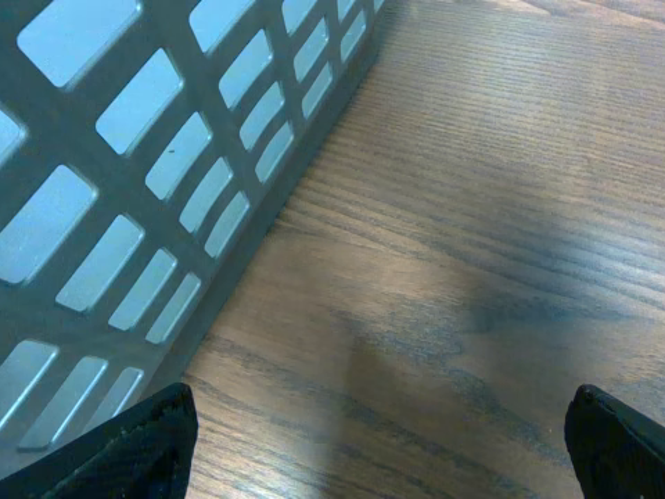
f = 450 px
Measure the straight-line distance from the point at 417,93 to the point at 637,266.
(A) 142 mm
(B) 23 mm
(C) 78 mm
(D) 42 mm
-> (A)
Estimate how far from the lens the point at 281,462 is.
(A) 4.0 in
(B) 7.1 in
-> (B)
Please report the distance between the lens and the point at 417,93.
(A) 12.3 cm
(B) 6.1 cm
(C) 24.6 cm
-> (C)
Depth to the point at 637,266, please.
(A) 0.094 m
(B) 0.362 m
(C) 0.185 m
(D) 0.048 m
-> (C)
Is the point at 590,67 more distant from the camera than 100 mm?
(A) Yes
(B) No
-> (A)
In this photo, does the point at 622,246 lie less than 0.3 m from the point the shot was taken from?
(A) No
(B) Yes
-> (B)
